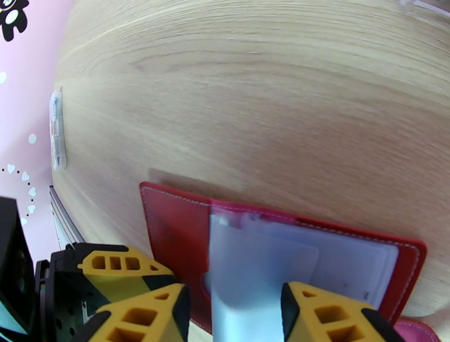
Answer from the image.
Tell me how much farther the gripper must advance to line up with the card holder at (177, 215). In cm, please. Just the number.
4.5
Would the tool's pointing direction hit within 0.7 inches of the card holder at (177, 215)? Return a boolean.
False
